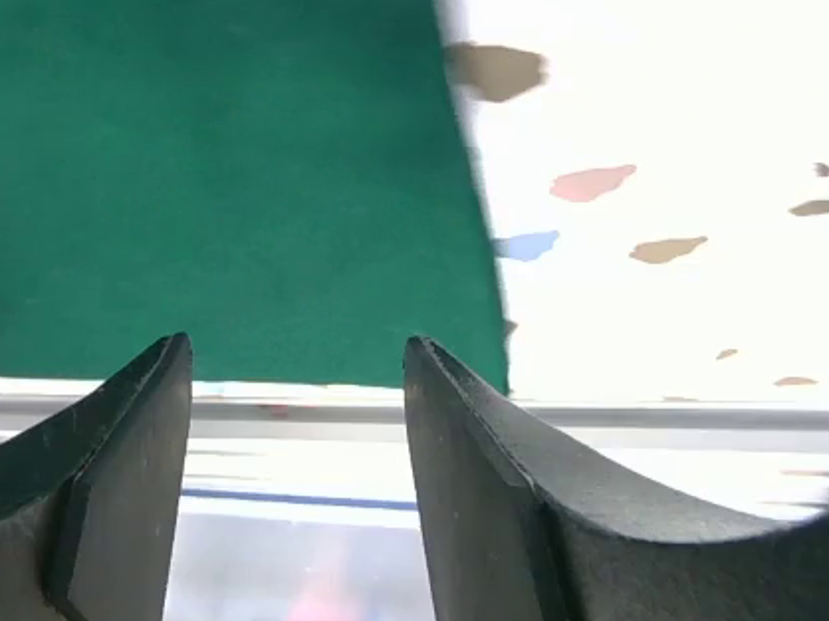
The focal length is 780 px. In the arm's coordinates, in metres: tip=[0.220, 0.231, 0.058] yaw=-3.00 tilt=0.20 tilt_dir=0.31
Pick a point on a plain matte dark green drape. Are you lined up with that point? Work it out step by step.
Plain matte dark green drape: at (114, 16)
Spot straight below the gripper: (338, 174)
Gap right in the image ≈ -0.045 m
Gap up in the image ≈ 0.038 m
Image right, in the arm's axes = (cos(yaw), sin(yaw)) = (cos(-3.00), sin(-3.00)) = (-0.990, -0.141)
Image up, in the arm's axes = (-sin(yaw), cos(yaw)) = (0.141, -0.990)
Move = gap right * image right + gap up * image up = -0.045 * (-0.990, -0.141) + 0.038 * (0.141, -0.990) = (0.050, -0.031) m
Target = tip + move = (0.220, 0.231) + (0.050, -0.031) = (0.270, 0.200) m
Distance to move = sqrt(0.050^2 + (-0.031)^2) = 0.059 m
Lined up (within 0.02 m)? 0.059 >= 0.02, so no
